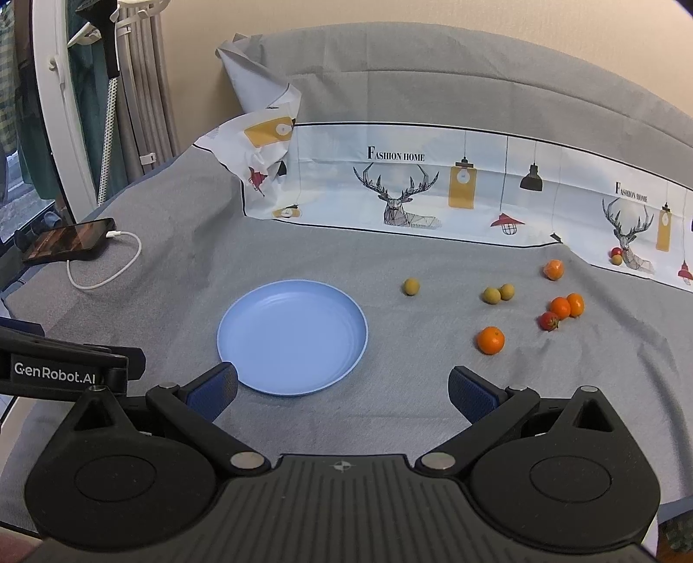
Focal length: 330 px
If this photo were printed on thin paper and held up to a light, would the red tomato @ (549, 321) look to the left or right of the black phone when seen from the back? left
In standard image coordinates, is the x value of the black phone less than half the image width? yes
